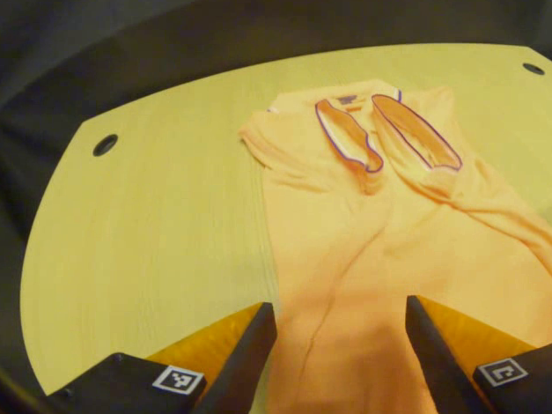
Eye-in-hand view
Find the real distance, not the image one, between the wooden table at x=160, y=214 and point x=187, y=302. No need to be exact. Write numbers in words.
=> Eleven centimetres
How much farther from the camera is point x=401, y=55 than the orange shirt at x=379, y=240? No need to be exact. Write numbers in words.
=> Twenty centimetres
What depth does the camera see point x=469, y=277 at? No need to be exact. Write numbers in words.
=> Fifteen centimetres
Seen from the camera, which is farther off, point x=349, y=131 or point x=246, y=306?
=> Point x=349, y=131
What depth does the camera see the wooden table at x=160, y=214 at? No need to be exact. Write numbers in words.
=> Twenty-six centimetres
